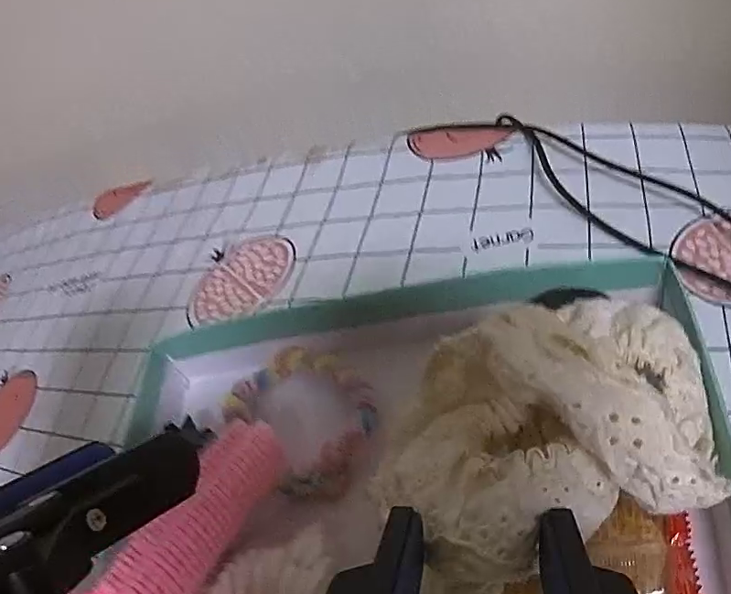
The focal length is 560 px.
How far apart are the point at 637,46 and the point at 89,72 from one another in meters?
0.442

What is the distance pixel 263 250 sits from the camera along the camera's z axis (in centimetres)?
32.3

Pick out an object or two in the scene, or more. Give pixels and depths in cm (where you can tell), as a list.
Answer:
- rainbow braided hair tie (328, 372)
- orange packet (685, 574): 12.8 cm
- pink roller hair clip (219, 491): 17.1 cm
- cream lace scrunchie (557, 409)

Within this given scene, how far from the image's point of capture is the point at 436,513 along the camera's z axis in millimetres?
124

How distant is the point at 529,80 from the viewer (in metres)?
0.353

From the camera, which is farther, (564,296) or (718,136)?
(718,136)

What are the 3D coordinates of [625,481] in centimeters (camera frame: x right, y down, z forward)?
(5.8, 4.1, 11.3)

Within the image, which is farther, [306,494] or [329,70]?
[329,70]

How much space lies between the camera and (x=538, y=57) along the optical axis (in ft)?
1.113

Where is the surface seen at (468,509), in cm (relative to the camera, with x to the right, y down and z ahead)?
(2.3, 4.8, 11.9)

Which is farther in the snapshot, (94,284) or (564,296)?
(94,284)

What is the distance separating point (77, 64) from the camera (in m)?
0.435

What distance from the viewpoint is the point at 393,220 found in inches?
11.83

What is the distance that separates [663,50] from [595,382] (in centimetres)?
28.9

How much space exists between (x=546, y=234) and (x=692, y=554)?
164 mm

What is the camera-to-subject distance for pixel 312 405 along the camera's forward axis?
232 mm

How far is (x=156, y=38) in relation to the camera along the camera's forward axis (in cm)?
40.1

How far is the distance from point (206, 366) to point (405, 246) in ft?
0.374
